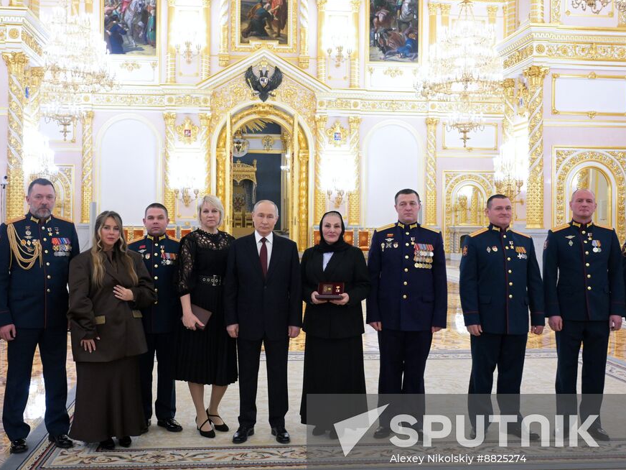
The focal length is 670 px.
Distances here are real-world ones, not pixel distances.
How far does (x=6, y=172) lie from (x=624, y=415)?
1231 centimetres

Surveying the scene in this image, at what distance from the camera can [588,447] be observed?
14.8 feet

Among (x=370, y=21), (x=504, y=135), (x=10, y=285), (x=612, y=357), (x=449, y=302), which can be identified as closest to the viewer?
(x=10, y=285)

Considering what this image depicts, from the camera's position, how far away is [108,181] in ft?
66.6

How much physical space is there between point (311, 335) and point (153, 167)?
17.0 meters

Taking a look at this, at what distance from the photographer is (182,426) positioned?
4.85m

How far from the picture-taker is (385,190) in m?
21.5

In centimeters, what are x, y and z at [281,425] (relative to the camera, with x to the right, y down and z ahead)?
(-21, 127, 449)

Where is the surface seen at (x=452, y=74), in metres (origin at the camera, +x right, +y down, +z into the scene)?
(3.32, -3.84, 16.02)

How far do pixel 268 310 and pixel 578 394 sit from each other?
280 cm

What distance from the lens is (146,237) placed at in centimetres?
473

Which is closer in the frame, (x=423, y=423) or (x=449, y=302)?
(x=423, y=423)

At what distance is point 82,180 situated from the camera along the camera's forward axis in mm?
20024

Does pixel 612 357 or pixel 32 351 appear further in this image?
pixel 612 357

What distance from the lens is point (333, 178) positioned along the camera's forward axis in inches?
820

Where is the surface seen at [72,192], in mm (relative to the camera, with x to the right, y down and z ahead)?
(-7429, -1315, 20046)

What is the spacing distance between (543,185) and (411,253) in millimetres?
10916

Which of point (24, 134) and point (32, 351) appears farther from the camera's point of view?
point (24, 134)

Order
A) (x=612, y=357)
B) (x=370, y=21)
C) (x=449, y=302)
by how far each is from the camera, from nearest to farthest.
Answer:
(x=612, y=357), (x=449, y=302), (x=370, y=21)

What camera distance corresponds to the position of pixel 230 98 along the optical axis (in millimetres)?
20355

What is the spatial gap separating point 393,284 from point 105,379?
1.99 meters

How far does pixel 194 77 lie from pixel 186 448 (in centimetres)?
1760

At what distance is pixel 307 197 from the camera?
20.8 metres
